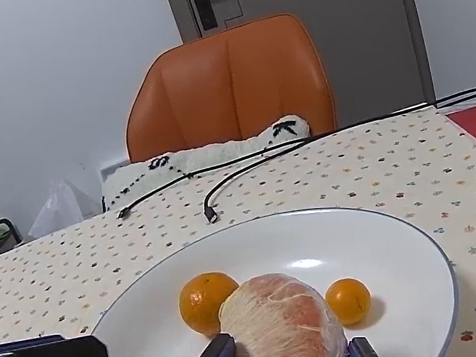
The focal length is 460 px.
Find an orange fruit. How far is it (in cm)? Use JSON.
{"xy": [203, 296], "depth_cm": 26.6}
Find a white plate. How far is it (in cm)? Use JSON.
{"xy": [319, 246], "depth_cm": 30.3}
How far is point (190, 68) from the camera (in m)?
0.951
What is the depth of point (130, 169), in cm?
93.8
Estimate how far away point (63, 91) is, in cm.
160.5
